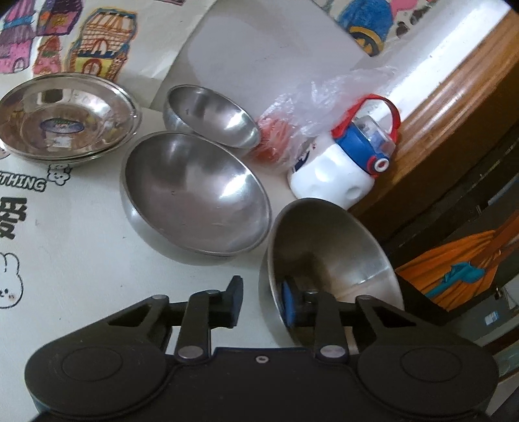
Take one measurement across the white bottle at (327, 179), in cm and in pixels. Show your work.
Physical size: about 10.3 cm
Opposite edges: (303, 154), (352, 205)
Size in the image = sqrt((352 - 303)^2 + (205 - 154)^2) = 71 px
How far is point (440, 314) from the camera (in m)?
0.869
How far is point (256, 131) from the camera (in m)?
0.295
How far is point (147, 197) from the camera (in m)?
0.175
